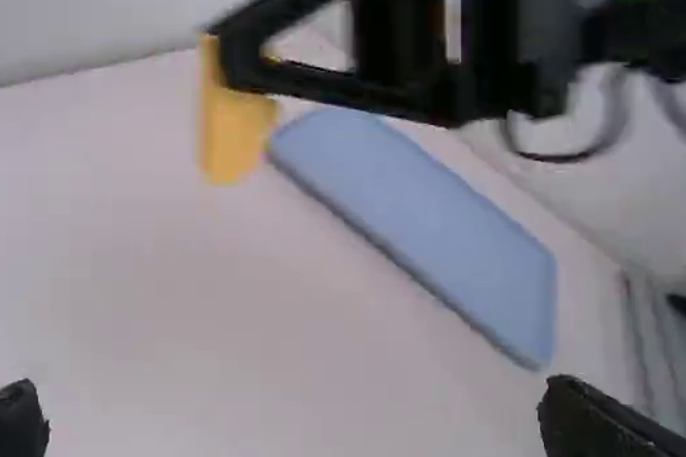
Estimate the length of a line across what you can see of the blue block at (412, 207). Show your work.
Actual size ≈ 38.5 cm
Edges: (303, 118), (553, 322)
Size in pixels = sqrt((553 - 303)^2 + (322 - 118)^2) = 323 px
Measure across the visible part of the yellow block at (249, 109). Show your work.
Actual size ≈ 2.8 cm
Edges: (202, 109), (278, 109)
Size in pixels = 278 - 202 = 76 px
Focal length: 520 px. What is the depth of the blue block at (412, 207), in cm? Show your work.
Distance = focal length * actual size / size in pixels = 520 * 38.5 / 323 = 62.0 cm
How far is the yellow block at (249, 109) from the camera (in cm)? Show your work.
Distance = focal length * actual size / size in pixels = 520 * 2.8 / 76 = 19.2 cm
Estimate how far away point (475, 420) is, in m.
0.432
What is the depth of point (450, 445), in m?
0.399
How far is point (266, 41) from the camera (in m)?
0.155
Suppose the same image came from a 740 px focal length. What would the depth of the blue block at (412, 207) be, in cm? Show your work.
Distance = focal length * actual size / size in pixels = 740 * 38.5 / 323 = 88.2 cm
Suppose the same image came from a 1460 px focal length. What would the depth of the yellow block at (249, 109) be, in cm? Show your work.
Distance = focal length * actual size / size in pixels = 1460 * 2.8 / 76 = 53.8 cm
